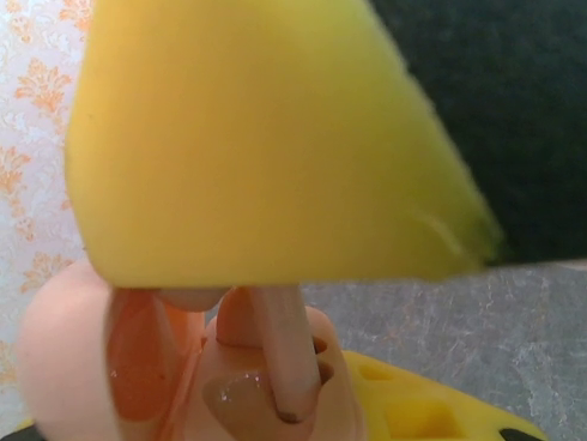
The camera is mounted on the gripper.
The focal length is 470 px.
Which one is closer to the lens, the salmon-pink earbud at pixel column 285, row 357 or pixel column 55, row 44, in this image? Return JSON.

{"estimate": "salmon-pink earbud at pixel column 285, row 357"}

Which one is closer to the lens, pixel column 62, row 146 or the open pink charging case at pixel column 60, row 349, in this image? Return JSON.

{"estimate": "open pink charging case at pixel column 60, row 349"}

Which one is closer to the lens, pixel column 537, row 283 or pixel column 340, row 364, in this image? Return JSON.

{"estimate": "pixel column 340, row 364"}

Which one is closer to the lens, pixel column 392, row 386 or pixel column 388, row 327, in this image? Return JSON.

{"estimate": "pixel column 392, row 386"}

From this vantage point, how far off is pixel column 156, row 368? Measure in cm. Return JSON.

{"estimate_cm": 6.4}

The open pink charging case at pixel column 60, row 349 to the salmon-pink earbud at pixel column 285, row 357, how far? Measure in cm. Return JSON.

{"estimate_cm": 2.8}

